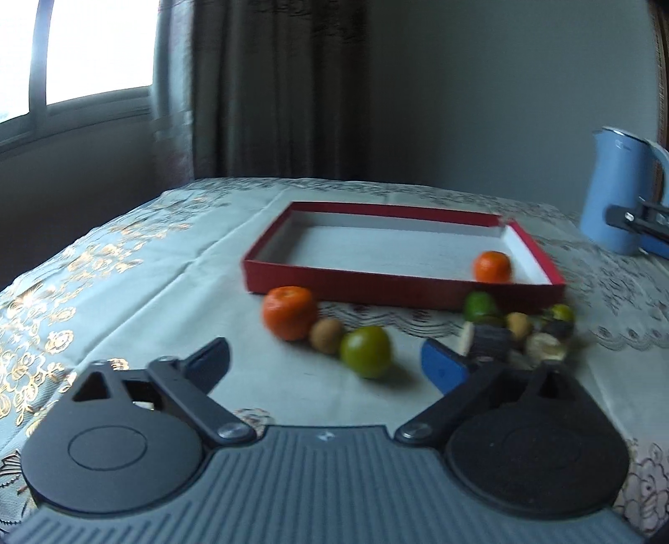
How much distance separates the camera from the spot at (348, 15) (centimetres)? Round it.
Roughly 102 centimetres

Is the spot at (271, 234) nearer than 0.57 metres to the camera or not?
Yes

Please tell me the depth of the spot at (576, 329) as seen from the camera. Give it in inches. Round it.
Roughly 9 inches

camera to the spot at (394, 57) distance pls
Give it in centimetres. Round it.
Roughly 109 centimetres

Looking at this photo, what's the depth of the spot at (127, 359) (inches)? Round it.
Roughly 8 inches

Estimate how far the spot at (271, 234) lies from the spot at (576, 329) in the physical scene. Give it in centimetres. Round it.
Roughly 34 centimetres

